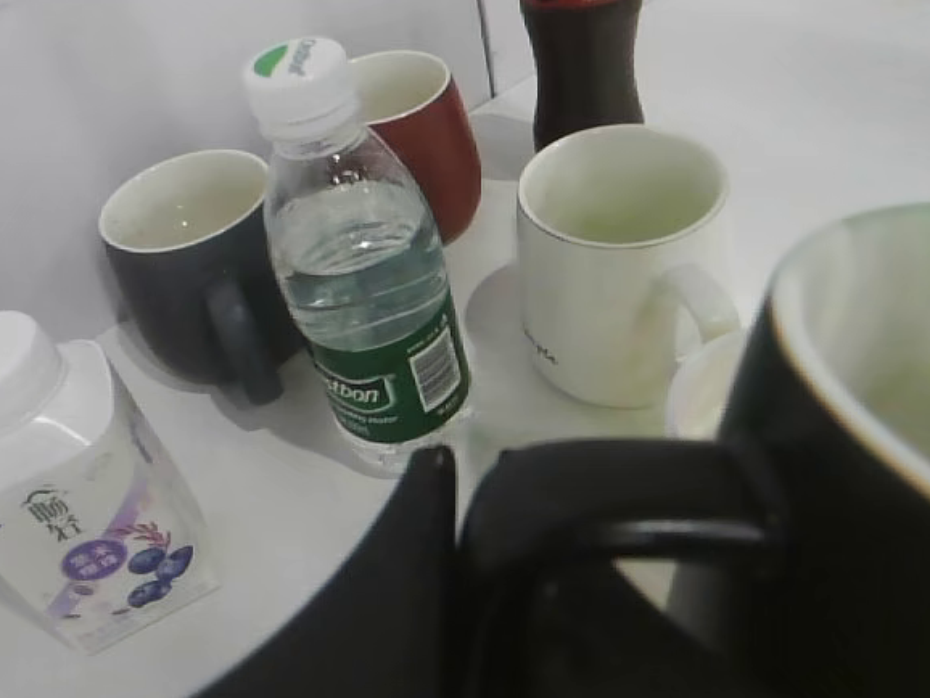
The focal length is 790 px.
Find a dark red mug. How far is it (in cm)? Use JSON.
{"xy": [422, 121], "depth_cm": 40.4}
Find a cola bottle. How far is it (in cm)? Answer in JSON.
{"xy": [580, 26], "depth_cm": 38.8}
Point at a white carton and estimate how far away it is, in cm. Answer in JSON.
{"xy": [53, 483], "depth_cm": 24.2}
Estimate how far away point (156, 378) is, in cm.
39.9
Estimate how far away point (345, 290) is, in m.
0.264
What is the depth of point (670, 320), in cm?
30.2
